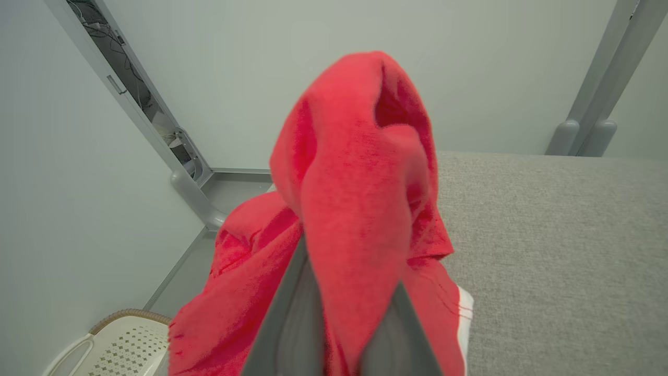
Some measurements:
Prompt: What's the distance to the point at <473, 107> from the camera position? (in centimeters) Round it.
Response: Around 51 cm.

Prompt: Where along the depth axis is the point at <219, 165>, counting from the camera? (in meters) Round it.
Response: The point at <219, 165> sits about 0.85 m away.

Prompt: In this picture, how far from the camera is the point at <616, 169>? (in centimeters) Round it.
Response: I'd estimate 24 cm.

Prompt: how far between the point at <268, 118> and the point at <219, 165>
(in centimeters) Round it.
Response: Around 30 cm.

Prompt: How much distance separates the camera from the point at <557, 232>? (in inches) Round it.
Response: Looks like 8 in.

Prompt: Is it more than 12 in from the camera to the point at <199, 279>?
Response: Yes

